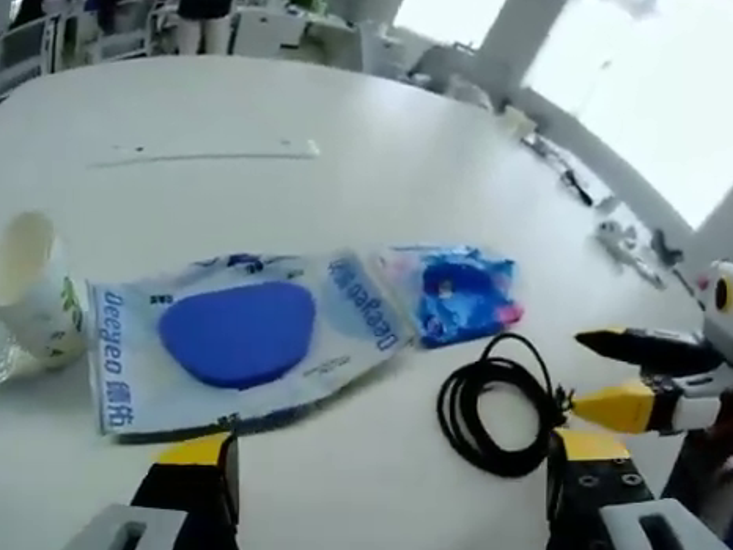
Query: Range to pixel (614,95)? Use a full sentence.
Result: From the lens, pixel (614,95) is about 1.566 m away.
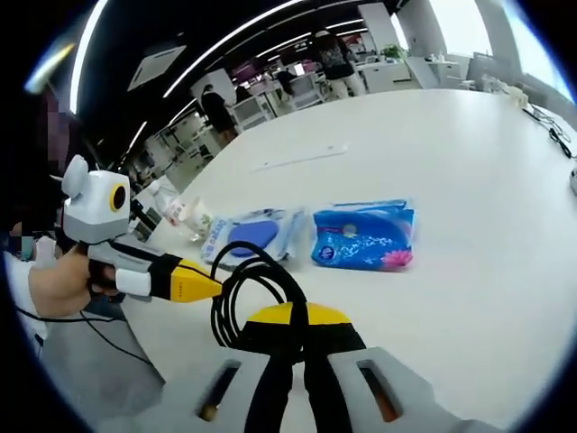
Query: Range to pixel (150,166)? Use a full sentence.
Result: From the lens, pixel (150,166) is about 4.257 m away.
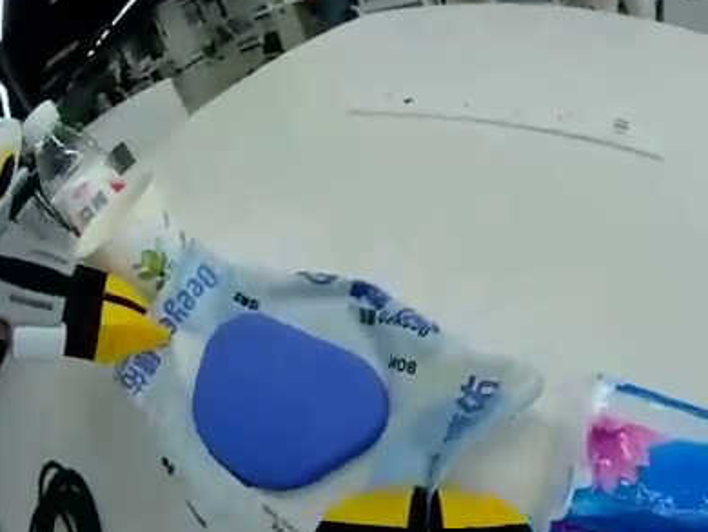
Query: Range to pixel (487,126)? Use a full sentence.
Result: From the lens, pixel (487,126) is about 0.280 m away.
